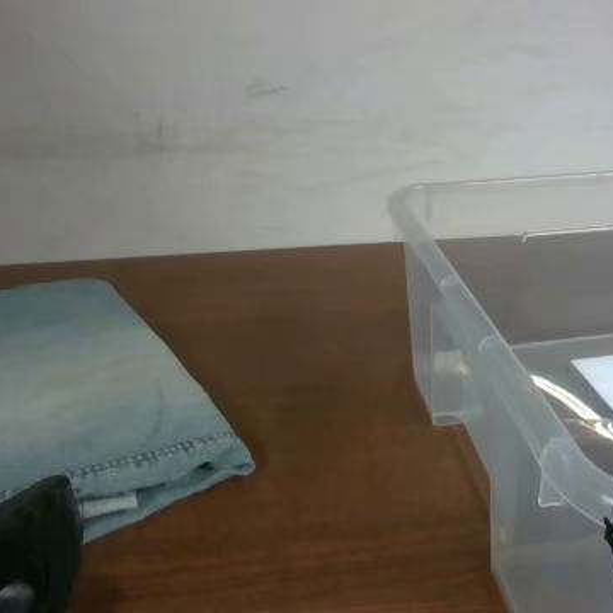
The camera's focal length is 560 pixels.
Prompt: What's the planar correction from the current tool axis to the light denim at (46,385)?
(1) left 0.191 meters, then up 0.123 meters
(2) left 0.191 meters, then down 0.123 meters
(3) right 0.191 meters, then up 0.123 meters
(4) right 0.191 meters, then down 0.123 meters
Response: (2) left 0.191 meters, then down 0.123 meters

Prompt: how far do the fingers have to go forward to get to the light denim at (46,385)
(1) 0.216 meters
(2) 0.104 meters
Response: (1) 0.216 meters

